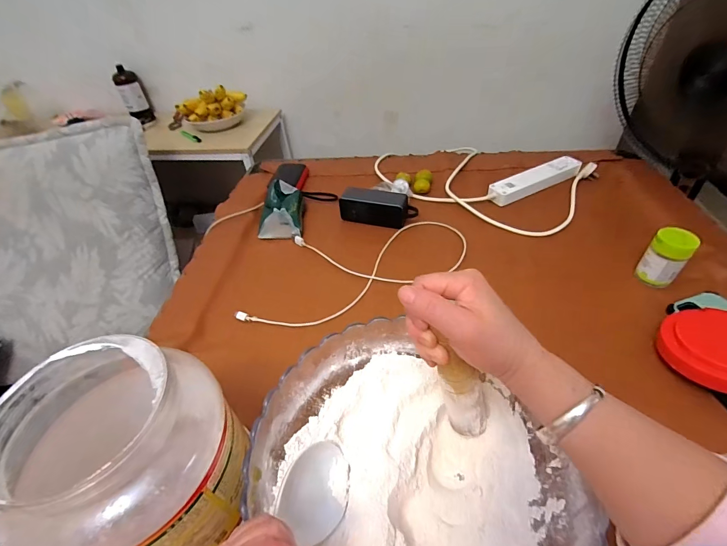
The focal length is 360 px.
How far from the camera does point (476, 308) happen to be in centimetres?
25.9

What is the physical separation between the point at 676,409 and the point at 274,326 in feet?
1.780

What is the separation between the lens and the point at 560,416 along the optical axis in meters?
0.252

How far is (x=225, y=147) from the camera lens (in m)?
0.987

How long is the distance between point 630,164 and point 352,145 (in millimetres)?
810

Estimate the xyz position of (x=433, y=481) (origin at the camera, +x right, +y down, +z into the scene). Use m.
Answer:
(0.069, 0.203, 0.348)

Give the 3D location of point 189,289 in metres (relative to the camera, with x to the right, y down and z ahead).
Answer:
(-0.290, 0.028, 0.592)

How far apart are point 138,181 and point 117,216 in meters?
0.100

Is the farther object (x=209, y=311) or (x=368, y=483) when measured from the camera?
(x=209, y=311)

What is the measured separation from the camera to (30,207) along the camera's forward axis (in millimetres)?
856

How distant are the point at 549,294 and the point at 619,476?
374 millimetres

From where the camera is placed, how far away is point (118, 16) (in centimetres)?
109.2

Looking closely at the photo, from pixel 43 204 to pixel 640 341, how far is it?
4.050 ft

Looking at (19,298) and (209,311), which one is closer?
(209,311)

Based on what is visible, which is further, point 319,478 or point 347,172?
point 347,172

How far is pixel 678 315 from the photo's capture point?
468 millimetres

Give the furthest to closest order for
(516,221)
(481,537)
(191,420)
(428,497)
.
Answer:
1. (516,221)
2. (428,497)
3. (481,537)
4. (191,420)

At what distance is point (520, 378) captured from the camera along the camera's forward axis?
264mm

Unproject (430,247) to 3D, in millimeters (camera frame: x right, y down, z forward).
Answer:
(121, -47, 647)

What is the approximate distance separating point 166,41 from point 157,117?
0.802 ft

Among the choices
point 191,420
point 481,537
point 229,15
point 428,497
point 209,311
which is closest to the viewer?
point 191,420

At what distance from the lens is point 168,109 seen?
1.231 metres

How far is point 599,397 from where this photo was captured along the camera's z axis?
0.250 m
